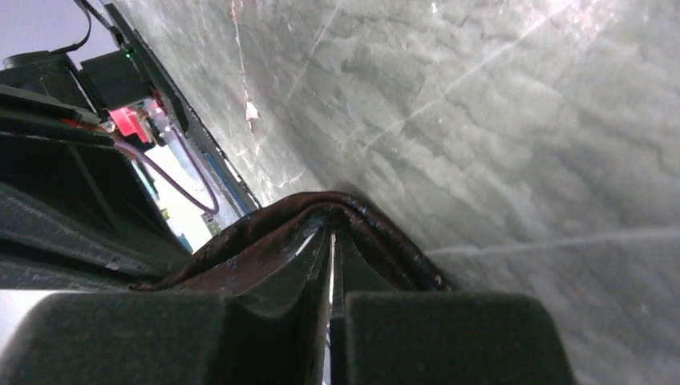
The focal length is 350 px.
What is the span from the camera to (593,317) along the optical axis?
0.074 metres

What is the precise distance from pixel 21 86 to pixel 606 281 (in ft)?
1.598

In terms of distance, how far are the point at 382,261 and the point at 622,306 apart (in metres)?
0.071

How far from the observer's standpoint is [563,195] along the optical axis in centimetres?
6.6

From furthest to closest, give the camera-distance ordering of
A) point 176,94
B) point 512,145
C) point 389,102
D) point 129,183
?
point 176,94, point 129,183, point 389,102, point 512,145

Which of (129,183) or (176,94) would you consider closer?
(129,183)

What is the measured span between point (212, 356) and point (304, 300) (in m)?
0.045

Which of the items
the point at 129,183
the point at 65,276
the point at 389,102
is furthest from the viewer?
the point at 129,183

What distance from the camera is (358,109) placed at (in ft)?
0.356

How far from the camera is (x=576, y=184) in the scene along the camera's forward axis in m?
0.063

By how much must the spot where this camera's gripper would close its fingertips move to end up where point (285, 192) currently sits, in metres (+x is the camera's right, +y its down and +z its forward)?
(-0.033, -0.018, 0.073)

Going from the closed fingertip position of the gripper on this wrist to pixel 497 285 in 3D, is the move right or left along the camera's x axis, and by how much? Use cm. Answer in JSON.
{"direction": "right", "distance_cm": 4.8}

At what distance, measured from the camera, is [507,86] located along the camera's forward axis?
0.211ft

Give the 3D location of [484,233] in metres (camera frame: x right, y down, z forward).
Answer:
(0.036, 0.011, 0.089)

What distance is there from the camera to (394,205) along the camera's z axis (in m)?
0.120

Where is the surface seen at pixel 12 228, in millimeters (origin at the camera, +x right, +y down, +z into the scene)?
(-111, 13, 114)

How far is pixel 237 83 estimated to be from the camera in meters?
0.193

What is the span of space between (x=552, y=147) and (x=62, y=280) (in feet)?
0.527

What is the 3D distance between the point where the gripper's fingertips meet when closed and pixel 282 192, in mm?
89

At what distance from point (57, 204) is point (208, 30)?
11.5cm

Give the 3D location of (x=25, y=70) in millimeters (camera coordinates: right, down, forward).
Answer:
(-327, -123, 351)

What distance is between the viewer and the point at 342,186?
14.7 cm

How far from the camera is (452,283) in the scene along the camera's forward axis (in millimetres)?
114

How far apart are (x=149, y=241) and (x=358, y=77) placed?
0.109 meters

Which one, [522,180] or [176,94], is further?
[176,94]

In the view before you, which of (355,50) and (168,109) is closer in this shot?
(355,50)

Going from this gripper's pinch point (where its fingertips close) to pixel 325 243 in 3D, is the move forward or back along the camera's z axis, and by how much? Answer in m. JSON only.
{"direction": "back", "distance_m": 0.027}
